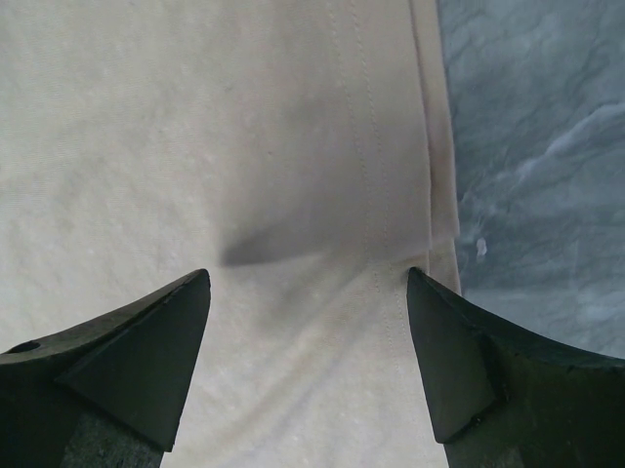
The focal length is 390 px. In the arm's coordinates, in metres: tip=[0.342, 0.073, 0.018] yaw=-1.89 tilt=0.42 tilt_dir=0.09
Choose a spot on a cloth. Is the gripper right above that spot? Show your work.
Cloth: at (261, 143)
Where the gripper would land: (311, 268)
Error right in the image ≈ -0.018 m
Error up in the image ≈ 0.050 m
Image right, in the arm's axes = (cos(yaw), sin(yaw)) = (cos(-1.89), sin(-1.89)) = (-0.314, -0.949)
Image up, in the arm's axes = (-sin(yaw), cos(yaw)) = (0.949, -0.314)
Move = error right * image right + error up * image up = -0.018 * (-0.314, -0.949) + 0.050 * (0.949, -0.314) = (0.053, 0.001) m
New position = tip + move = (0.342, 0.073) + (0.053, 0.001) = (0.395, 0.074) m
Distance to move = sqrt(0.053^2 + 0.001^2) = 0.053 m
Lined up (within 0.02 m)? 0.053 >= 0.02, so no
